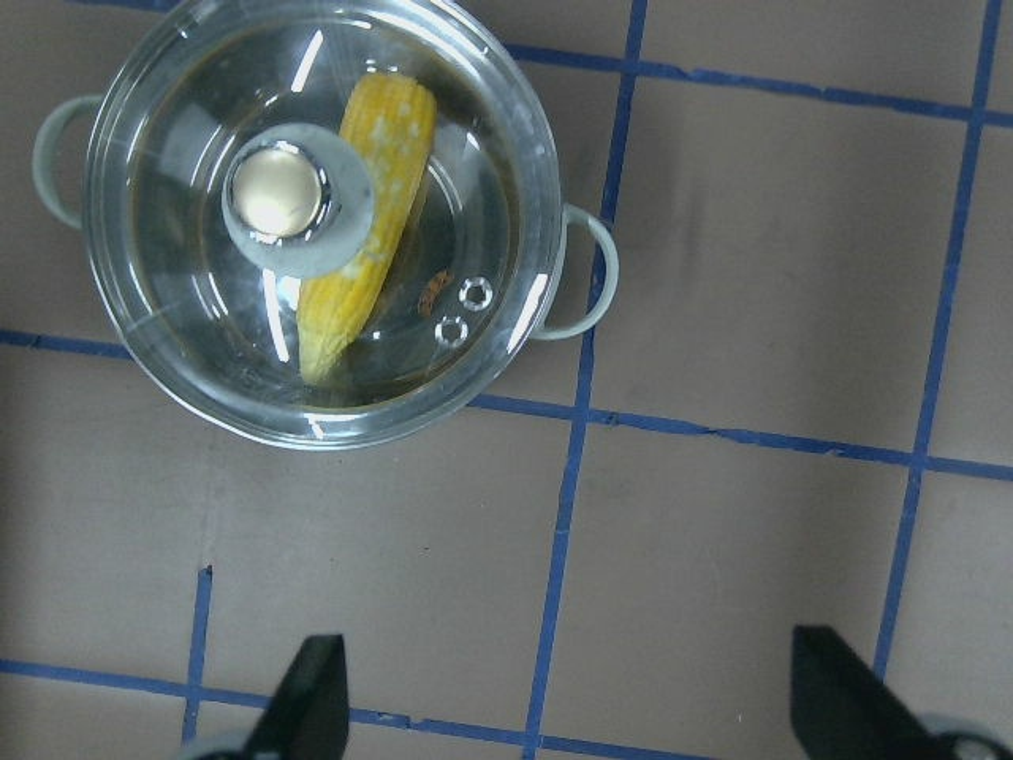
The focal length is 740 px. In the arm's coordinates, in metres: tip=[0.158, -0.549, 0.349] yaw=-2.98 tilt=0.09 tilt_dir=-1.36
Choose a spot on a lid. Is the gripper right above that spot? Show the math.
Lid: at (233, 201)
Where the gripper would land: (531, 454)
Error right in the picture: about -0.126 m
Error up in the picture: about 0.132 m
Picture right, in the arm's axes = (cos(yaw), sin(yaw)) = (cos(-2.98), sin(-2.98)) = (-0.987, -0.161)
Picture up, in the arm's axes = (-sin(yaw), cos(yaw)) = (0.161, -0.987)
Move = error right * picture right + error up * picture up = -0.126 * (-0.987, -0.161) + 0.132 * (0.161, -0.987) = (0.146, -0.110) m
New position = tip + move = (0.158, -0.549) + (0.146, -0.110) = (0.304, -0.659) m
Length of the move = sqrt(0.146^2 + (-0.110)^2) = 0.183 m
Lined up (within 0.02 m)? 0.183 >= 0.02, so no
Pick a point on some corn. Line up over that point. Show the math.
Corn: at (388, 125)
Where the gripper would land: (531, 454)
Error right in the picture: about -0.077 m
Error up in the picture: about 0.195 m
Picture right, in the arm's axes = (cos(yaw), sin(yaw)) = (cos(-2.98), sin(-2.98)) = (-0.987, -0.161)
Picture up, in the arm's axes = (-sin(yaw), cos(yaw)) = (0.161, -0.987)
Move = error right * picture right + error up * picture up = -0.077 * (-0.987, -0.161) + 0.195 * (0.161, -0.987) = (0.107, -0.180) m
New position = tip + move = (0.158, -0.549) + (0.107, -0.180) = (0.265, -0.729) m
Length of the move = sqrt(0.107^2 + (-0.180)^2) = 0.209 m
Lined up to begin with (within 0.02 m)? 0.209 >= 0.02, so no
